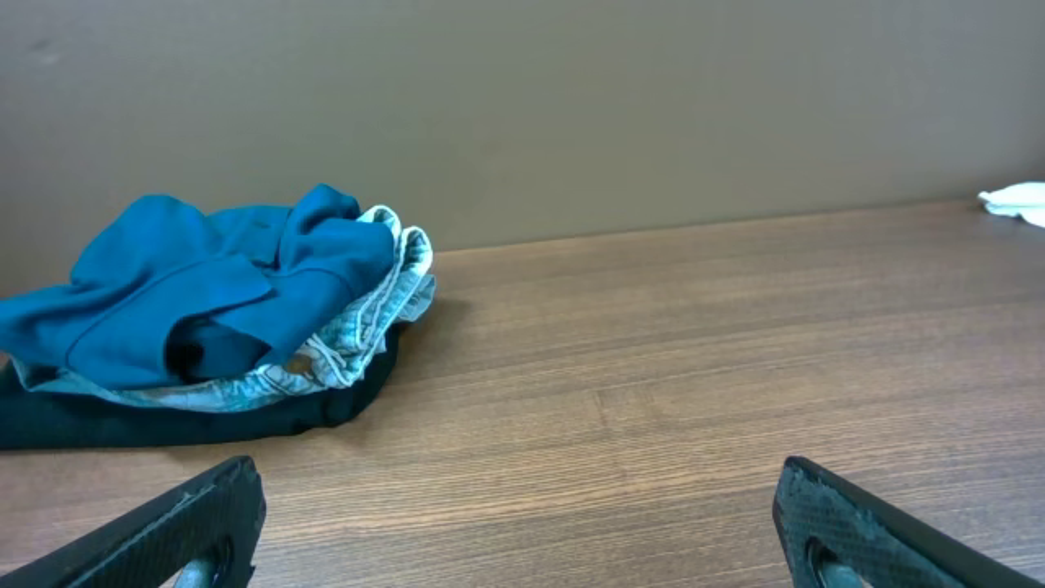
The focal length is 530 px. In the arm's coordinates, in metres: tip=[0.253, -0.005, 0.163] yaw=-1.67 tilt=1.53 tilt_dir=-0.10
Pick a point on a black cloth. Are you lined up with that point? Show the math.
Black cloth: pixel (49, 422)
Where the gripper would land if lowered straight down: below the image
Offset right in the image ≈ -0.343 m
Offset up in the image ≈ 0.214 m
Image right, in the arm's axes = (cos(yaw), sin(yaw)) = (cos(-1.67), sin(-1.67)) = (-0.099, -0.995)
Image up, in the arm's axes = (-sin(yaw), cos(yaw)) = (0.995, -0.099)
Move = offset right * image right + offset up * image up = -0.343 * (-0.099, -0.995) + 0.214 * (0.995, -0.099) = (0.247, 0.320) m
Target = tip + move = (0.253, -0.005) + (0.247, 0.320) = (0.500, 0.315) m
Distance to move = sqrt(0.247^2 + 0.320^2) = 0.404 m
Lined up (within 0.02 m)? 0.404 >= 0.02, so no
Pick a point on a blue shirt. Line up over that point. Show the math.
Blue shirt: pixel (201, 291)
Where the gripper would land if lowered straight down: below the image
Offset right in the image ≈ -0.207 m
Offset up in the image ≈ 0.227 m
Image right, in the arm's axes = (cos(yaw), sin(yaw)) = (cos(-1.67), sin(-1.67)) = (-0.099, -0.995)
Image up, in the arm's axes = (-sin(yaw), cos(yaw)) = (0.995, -0.099)
Move = offset right * image right + offset up * image up = -0.207 * (-0.099, -0.995) + 0.227 * (0.995, -0.099) = (0.246, 0.183) m
Target = tip + move = (0.253, -0.005) + (0.246, 0.183) = (0.499, 0.178) m
Distance to move = sqrt(0.246^2 + 0.183^2) = 0.307 m
Lined up to begin with (within 0.02 m)? 0.307 >= 0.02, so no
